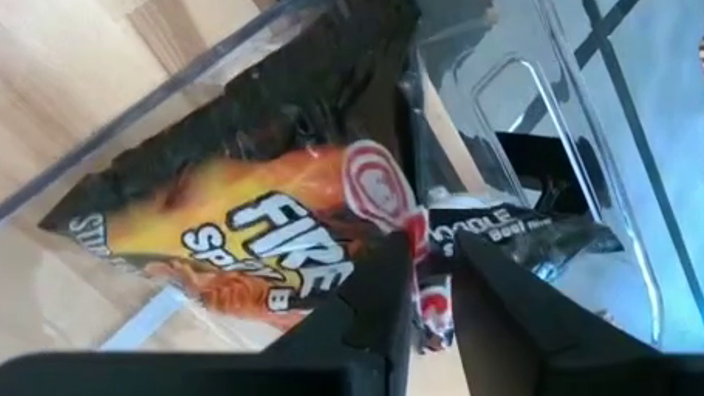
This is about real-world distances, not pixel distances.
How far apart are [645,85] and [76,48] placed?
2077 mm

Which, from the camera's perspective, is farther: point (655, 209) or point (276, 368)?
point (655, 209)

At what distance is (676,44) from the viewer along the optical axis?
1890mm

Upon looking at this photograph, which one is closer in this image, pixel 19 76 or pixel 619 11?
pixel 19 76

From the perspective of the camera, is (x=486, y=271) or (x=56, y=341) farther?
(x=56, y=341)

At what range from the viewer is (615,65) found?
1.664 m

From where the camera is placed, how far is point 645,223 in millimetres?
1941

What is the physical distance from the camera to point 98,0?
0.158 meters

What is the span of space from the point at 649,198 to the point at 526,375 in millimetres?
2211

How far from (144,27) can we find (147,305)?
3.71 inches

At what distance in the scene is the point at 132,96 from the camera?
16.8 cm

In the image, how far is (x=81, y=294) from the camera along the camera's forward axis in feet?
0.553

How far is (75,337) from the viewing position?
0.170 metres

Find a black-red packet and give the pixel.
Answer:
(256, 221)

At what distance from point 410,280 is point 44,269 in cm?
13.1

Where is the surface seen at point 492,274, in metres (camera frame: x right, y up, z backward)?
(0.023, -0.013, -0.081)

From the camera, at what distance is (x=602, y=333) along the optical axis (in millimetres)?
62

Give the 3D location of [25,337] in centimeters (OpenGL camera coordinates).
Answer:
(-9.9, -4.2, -16.2)
